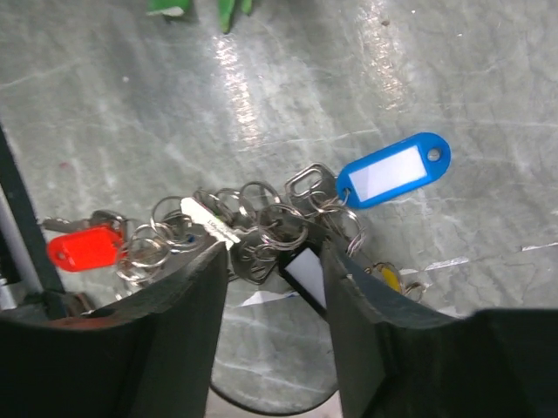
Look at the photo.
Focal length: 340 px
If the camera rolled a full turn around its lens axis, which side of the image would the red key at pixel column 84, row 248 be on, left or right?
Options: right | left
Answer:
left
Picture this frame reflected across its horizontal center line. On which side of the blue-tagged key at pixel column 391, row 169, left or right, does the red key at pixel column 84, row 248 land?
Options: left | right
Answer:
left
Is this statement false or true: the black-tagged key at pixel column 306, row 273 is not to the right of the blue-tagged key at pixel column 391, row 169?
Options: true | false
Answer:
true
